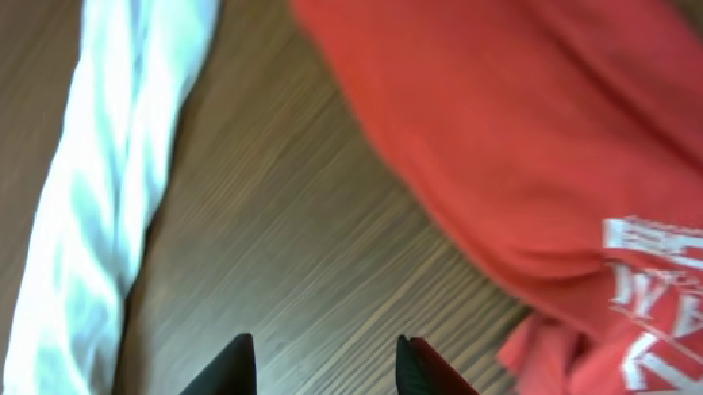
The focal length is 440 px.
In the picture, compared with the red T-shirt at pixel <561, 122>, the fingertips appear lower.
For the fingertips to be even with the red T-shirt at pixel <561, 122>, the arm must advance 5.6 in.
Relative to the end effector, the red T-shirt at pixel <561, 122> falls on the right.
